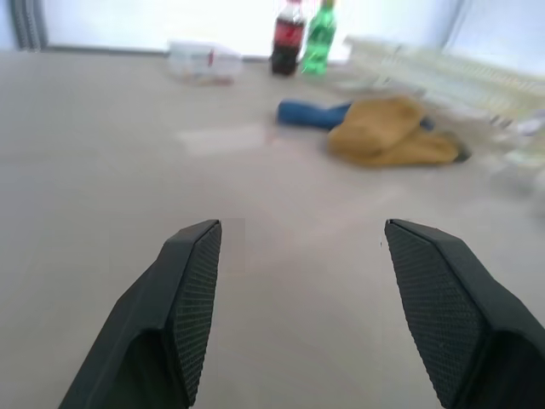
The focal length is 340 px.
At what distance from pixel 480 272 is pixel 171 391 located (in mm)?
66

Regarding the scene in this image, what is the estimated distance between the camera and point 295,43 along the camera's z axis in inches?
27.60

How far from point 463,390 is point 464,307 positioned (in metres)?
0.016

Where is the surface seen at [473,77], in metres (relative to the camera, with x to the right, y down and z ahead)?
(0.285, -0.189, 0.474)

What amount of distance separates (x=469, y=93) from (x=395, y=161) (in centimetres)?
20.1

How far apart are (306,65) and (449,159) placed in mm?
496

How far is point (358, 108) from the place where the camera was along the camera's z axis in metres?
0.440

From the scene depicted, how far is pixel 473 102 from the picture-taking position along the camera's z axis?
19.30 inches

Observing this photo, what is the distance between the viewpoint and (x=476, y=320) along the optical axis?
61 mm

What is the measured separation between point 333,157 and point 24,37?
75.7cm

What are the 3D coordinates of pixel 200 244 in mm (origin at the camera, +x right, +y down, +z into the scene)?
(-18, 8, 81)

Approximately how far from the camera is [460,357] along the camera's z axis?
0.065 metres

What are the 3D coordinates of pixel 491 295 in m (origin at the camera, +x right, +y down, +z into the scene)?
(0.041, 0.016, 0.063)

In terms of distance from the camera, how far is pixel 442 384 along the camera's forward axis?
7.1 centimetres

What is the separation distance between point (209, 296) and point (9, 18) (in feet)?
2.992

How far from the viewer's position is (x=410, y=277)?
3.51 inches

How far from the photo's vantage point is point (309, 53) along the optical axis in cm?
78.9

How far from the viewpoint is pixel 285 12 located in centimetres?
67.2

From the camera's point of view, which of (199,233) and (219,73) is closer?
(199,233)

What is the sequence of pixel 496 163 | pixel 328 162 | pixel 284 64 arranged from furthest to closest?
pixel 284 64, pixel 496 163, pixel 328 162

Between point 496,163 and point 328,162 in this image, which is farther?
point 496,163

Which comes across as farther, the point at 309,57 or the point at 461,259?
the point at 309,57

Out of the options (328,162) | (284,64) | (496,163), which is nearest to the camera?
(328,162)
